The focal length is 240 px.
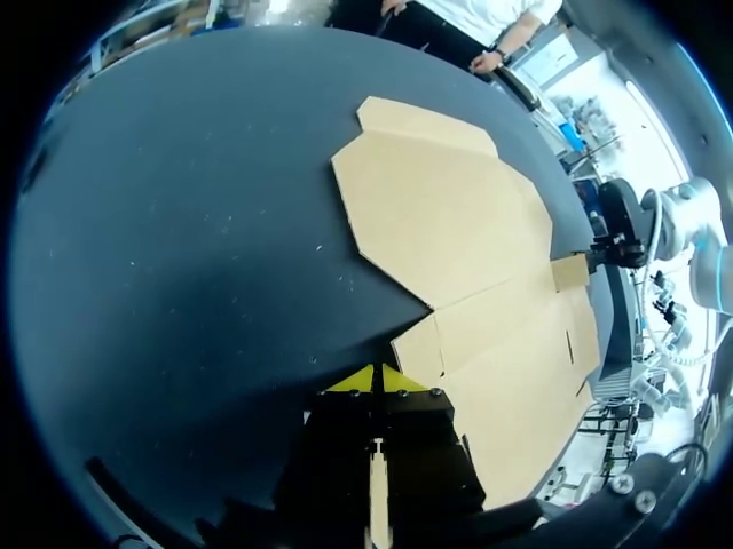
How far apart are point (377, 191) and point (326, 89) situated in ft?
0.393

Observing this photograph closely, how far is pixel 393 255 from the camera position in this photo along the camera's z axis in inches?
5.26

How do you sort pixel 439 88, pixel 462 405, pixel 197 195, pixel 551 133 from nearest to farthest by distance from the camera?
pixel 197 195, pixel 462 405, pixel 439 88, pixel 551 133

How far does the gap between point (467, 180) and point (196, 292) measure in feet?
0.700

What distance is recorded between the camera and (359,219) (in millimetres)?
131

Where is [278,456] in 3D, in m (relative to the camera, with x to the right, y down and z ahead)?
(-0.045, 0.081, 0.083)

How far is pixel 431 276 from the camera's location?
0.140 metres

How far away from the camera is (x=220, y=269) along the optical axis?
0.314 feet

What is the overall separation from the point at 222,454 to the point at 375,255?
0.426 feet

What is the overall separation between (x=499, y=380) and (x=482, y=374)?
0.069 ft

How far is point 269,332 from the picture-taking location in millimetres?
99

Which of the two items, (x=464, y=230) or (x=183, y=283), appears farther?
(x=464, y=230)

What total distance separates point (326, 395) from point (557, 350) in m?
0.243

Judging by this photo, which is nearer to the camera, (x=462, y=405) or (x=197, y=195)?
(x=197, y=195)

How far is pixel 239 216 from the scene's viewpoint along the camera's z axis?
105 mm

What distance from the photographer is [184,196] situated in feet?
0.305

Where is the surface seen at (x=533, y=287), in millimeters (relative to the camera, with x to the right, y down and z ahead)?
(147, 5, 194)

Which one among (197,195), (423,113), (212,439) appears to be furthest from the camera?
(423,113)

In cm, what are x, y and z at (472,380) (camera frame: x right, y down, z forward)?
(5.9, 6.0, 13.3)

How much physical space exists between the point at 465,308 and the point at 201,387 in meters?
0.152

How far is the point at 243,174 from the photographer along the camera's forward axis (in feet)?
0.362

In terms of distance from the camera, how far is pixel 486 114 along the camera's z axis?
288 millimetres

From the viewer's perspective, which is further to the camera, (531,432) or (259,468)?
(531,432)
